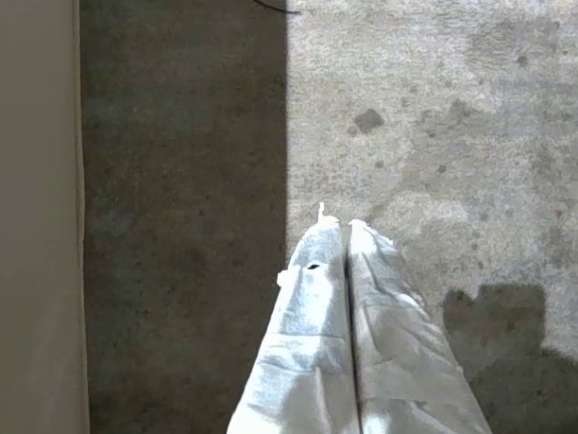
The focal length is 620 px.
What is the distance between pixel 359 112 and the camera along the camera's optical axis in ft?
1.74

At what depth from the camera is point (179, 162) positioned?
532 mm

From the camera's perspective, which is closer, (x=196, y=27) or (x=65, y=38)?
(x=65, y=38)

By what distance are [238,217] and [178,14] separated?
0.584ft

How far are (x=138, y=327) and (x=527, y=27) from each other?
420 mm

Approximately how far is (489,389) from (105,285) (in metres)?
0.35

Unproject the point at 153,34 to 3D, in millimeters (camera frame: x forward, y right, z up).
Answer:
(530, -115, 152)

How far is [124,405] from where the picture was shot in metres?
0.54

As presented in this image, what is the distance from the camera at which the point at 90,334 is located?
535 mm

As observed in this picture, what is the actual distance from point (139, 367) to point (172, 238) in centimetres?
12.0

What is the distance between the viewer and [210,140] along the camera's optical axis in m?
0.53

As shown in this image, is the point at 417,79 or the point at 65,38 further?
the point at 417,79

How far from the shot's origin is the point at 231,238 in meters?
0.53

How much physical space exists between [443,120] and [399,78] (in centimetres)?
5.1

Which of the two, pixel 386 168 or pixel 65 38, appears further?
pixel 386 168

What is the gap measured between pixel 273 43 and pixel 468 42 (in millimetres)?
164

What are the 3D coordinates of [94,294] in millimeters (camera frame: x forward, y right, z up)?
(534, -172, -70)

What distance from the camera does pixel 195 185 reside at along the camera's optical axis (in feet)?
1.75

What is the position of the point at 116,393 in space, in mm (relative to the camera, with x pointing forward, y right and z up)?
(536, -156, -160)

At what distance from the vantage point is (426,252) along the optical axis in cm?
53.1

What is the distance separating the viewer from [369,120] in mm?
529
